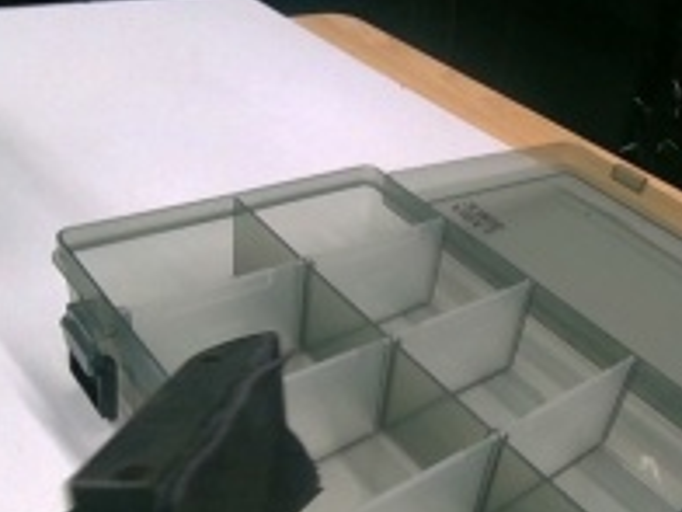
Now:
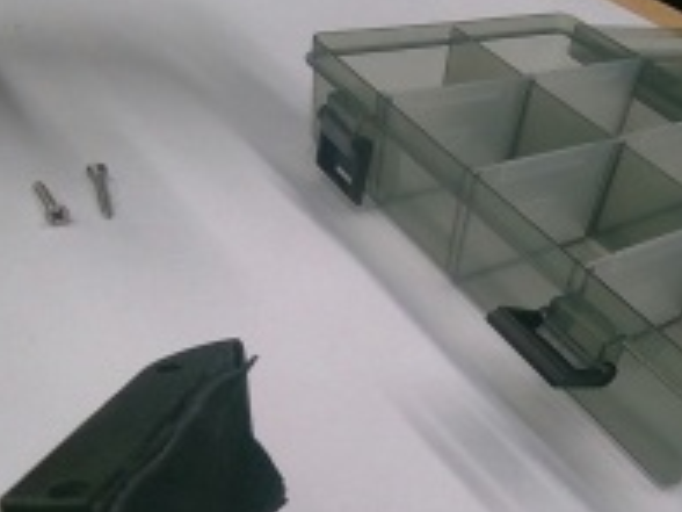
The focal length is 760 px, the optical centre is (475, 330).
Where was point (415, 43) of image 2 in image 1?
[189, 221]
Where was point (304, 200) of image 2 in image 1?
[52, 412]
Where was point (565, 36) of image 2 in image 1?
[374, 189]
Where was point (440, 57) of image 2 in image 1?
[226, 229]
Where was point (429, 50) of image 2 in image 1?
[211, 224]
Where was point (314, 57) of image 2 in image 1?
[58, 257]
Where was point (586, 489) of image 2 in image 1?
out of view
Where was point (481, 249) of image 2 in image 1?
hidden
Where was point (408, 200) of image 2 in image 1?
hidden
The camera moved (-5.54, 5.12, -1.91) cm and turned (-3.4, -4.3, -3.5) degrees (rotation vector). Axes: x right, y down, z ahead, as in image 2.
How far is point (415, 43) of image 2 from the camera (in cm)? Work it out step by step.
Same point in image 1: (189, 221)
Lens distortion: small
Without the rotation = (189, 221) rotated by (3.4, 4.3, 3.5) degrees = (258, 162)
Disparity in x = 258 - 415 = -157 px
Pixels from centre = 258 - 475 = -217 px
Depth = (focal length · move right - pixels from centre · move ahead) / disparity = (760 · (-5.54) - (-217) · (-1.91)) / (-157) = (-4210.4 - 414.47) / (-157) = -4624.87 / (-157) = 29.5 cm
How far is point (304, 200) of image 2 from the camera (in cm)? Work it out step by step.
Same point in image 1: (52, 412)
Lens distortion: small
Without the rotation = (52, 412) rotated by (3.4, 4.3, 3.5) degrees = (123, 341)
Disparity in x = 123 - 304 = -181 px
Pixels from centre = 123 - 475 = -352 px
Depth = (focal length · move right - pixels from centre · move ahead) / disparity = (760 · (-5.54) - (-352) · (-1.91)) / (-181) = (-4210.4 - 672.32) / (-181) = -4882.72 / (-181) = 27.0 cm
